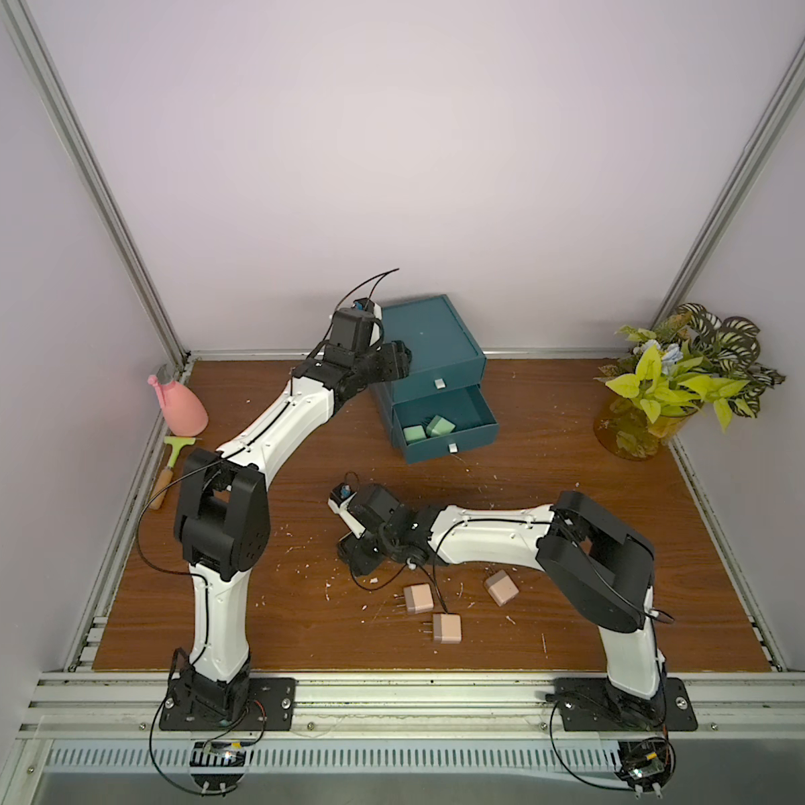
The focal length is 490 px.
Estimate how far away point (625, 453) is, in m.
1.038
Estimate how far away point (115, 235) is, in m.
0.978
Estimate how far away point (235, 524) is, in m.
0.522
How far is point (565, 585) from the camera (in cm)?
50.3
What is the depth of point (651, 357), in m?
0.844
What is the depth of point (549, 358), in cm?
125.0
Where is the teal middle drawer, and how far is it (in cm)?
(476, 430), 90.1 cm
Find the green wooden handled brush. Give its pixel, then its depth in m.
(174, 441), 1.081 m
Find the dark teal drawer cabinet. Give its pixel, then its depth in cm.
(440, 404), 91.8 cm
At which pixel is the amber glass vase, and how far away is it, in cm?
(642, 416), 79.9 cm
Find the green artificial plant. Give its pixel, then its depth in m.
(698, 356), 0.869 m
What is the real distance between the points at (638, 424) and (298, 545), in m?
0.724
